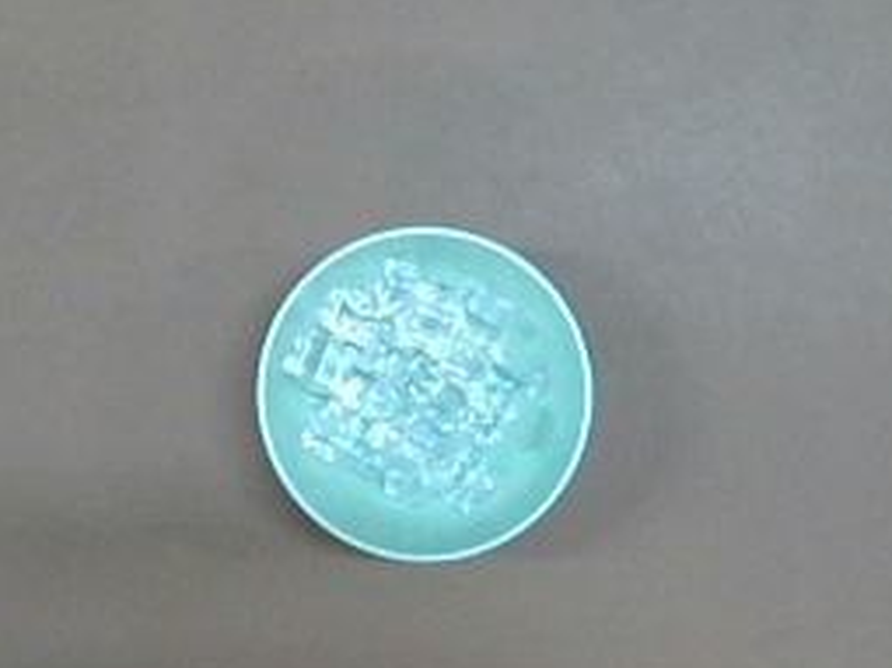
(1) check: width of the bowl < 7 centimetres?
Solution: No
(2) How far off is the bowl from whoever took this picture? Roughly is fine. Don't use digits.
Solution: Fifty-seven centimetres
